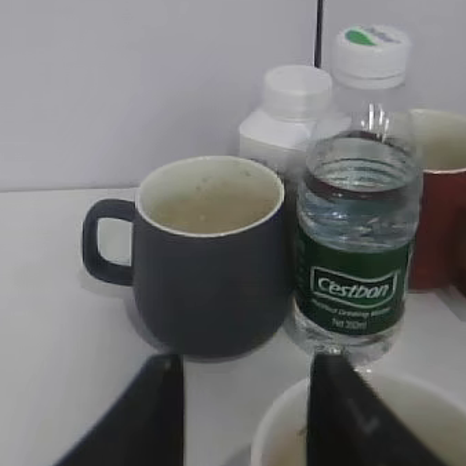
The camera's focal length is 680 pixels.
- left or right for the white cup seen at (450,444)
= right
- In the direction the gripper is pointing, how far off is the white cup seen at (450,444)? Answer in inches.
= 3.6
